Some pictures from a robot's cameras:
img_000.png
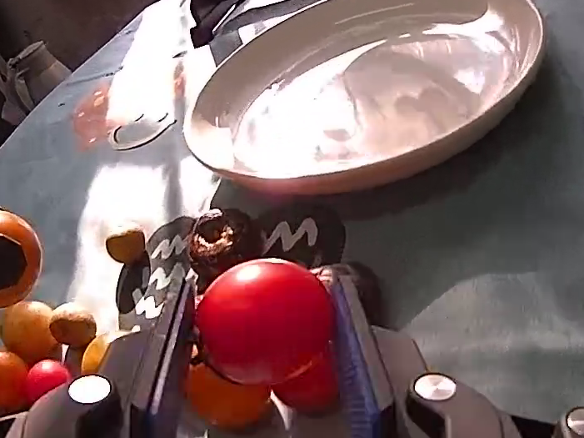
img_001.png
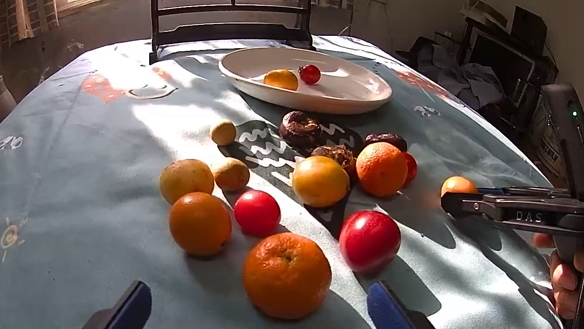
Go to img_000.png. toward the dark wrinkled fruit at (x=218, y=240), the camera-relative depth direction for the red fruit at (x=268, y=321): farther
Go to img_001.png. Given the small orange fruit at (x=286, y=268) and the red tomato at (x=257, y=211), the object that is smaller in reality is the red tomato.
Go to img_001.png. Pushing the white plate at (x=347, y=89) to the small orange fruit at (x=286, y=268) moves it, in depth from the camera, closer
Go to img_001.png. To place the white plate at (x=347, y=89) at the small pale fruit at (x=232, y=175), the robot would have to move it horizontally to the left in the image.
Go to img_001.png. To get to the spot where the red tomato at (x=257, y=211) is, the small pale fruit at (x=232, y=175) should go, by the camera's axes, 1.8 centimeters right, 2.6 centimeters down and 2.7 centimeters back.
